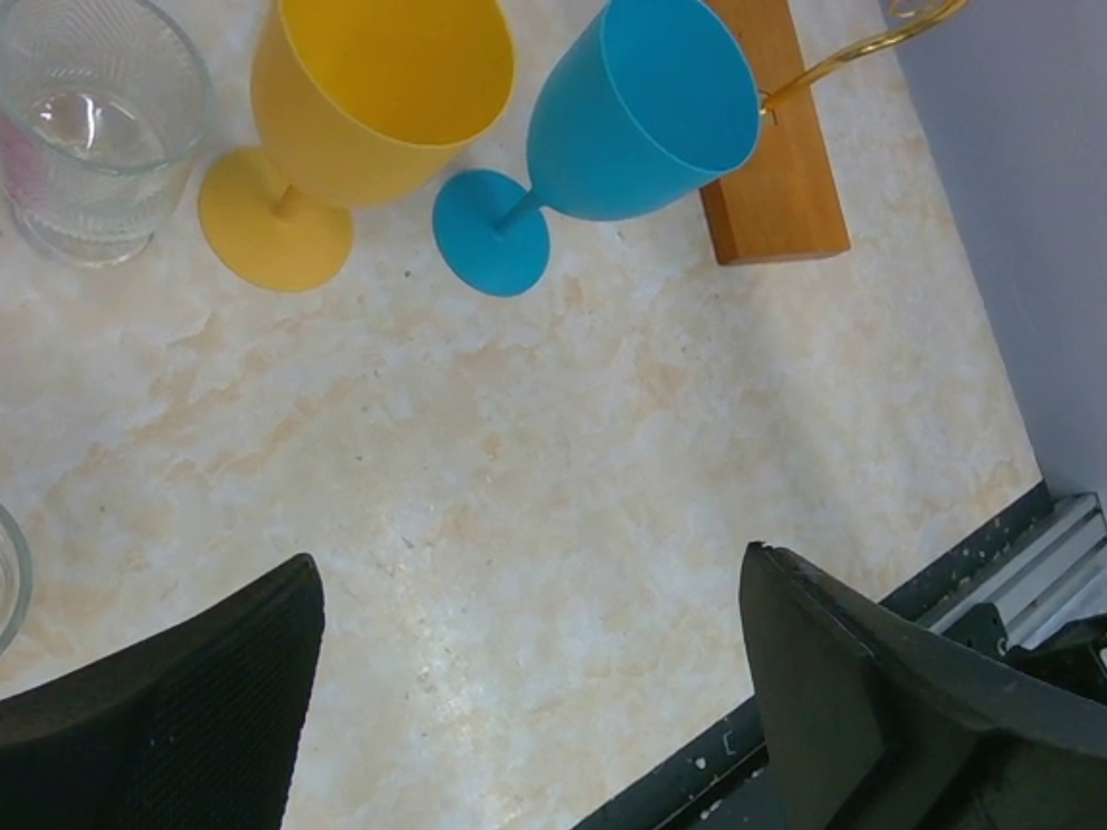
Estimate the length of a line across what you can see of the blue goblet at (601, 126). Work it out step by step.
True size ≈ 18.2 cm
Edge pixels: (435, 223), (739, 46)
Size in the image = √((739 − 435)² + (223 − 46)²) = 352 px
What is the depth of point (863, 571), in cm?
59.9
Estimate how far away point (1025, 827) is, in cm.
6.5
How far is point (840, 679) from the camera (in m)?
0.102
